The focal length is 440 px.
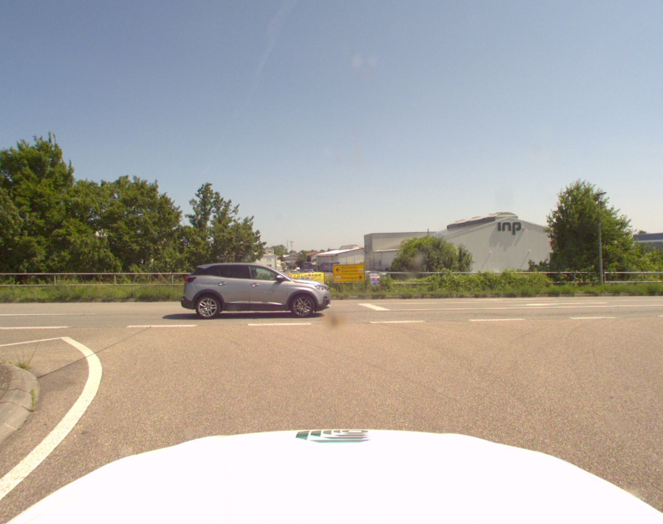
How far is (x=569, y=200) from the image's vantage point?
97.2 feet

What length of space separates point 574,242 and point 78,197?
31263 millimetres

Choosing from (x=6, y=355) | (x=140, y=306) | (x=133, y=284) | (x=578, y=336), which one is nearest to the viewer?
(x=6, y=355)

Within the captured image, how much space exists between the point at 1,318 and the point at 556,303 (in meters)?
19.4

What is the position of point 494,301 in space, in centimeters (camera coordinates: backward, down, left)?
(-1966, 172, -714)

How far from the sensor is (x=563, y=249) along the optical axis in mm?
29198

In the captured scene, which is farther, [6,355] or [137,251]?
[137,251]

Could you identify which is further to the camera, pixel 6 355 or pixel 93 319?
pixel 93 319

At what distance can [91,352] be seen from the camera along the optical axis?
7561 millimetres

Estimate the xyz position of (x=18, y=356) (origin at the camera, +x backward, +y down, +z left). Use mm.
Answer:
(-7287, 1540, 5194)

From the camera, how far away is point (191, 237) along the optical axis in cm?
2637

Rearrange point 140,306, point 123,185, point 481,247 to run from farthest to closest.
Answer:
point 481,247
point 123,185
point 140,306

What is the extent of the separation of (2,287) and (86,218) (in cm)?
612

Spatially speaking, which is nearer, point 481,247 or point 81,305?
point 81,305

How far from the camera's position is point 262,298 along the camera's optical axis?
1293cm

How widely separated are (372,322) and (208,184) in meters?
18.6

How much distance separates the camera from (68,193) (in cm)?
2681

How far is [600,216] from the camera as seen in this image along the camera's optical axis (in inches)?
1122

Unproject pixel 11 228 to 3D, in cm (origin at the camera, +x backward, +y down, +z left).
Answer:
(-2329, -175, 1698)

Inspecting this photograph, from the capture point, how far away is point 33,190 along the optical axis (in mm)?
24445

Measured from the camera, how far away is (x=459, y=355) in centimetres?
729

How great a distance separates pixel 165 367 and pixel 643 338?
9.04 metres

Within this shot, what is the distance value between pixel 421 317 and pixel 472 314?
2.00 metres
